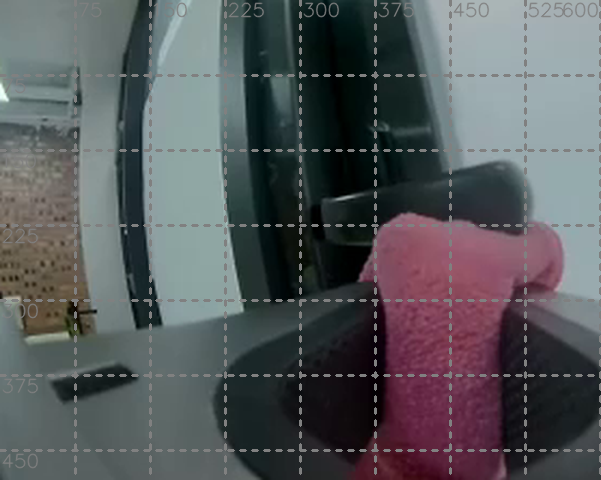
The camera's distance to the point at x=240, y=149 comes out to 25.2 cm.
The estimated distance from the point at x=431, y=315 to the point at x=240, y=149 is 19.9 cm.
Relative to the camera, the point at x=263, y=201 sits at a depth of 24.5 cm.
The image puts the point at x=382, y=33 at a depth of 17.3 cm.
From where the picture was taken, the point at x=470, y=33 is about 14.1 cm away.
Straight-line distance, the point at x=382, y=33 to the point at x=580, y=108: 13.0 cm.
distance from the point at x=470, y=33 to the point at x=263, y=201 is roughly 17.8 cm
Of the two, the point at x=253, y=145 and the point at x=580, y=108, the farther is the point at x=253, y=145.
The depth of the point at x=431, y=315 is 9.3 cm.
